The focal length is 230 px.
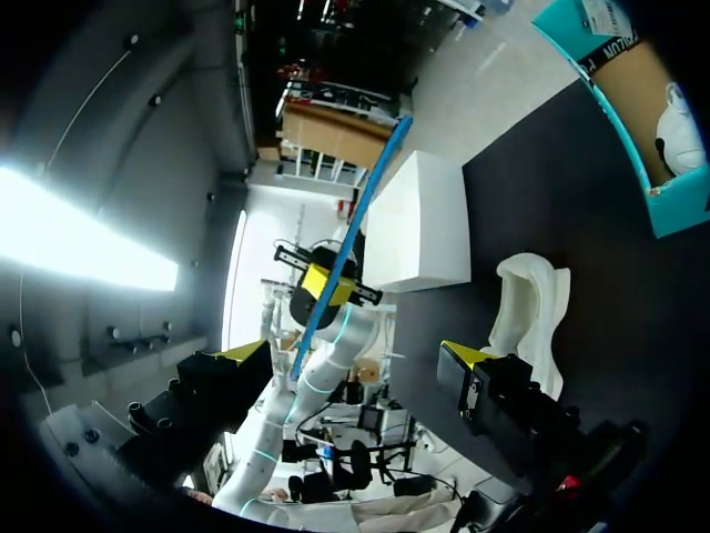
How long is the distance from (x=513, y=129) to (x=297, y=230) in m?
4.28

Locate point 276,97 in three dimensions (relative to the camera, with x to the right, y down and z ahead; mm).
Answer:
(-1636, -3372, 3747)

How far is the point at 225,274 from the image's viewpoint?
4463 millimetres

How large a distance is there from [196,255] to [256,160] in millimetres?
2597

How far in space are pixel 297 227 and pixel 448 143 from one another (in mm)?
3195

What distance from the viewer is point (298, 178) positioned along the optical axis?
16.563 ft

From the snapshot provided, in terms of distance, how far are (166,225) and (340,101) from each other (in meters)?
3.27

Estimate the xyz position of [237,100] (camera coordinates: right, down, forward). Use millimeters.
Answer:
(-2034, -2765, 2942)

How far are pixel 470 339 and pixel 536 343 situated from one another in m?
0.24

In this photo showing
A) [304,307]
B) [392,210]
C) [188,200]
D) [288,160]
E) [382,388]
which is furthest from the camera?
[288,160]

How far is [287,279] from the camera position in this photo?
15.524 feet

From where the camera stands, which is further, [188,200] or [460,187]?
[188,200]

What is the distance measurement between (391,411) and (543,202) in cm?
194.0

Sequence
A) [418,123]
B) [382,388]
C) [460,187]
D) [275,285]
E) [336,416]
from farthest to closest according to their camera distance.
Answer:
[418,123], [382,388], [336,416], [275,285], [460,187]

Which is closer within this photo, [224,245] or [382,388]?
[382,388]

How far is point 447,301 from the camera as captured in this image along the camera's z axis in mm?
556

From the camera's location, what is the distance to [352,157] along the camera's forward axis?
350.1cm

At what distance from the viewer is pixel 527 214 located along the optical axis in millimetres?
338

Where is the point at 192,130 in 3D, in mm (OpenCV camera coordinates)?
(-2685, -2150, 2692)

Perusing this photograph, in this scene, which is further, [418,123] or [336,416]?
[418,123]

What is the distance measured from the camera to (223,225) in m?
4.55

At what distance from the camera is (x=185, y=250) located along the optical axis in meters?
3.62

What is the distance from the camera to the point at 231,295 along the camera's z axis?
171.16 inches
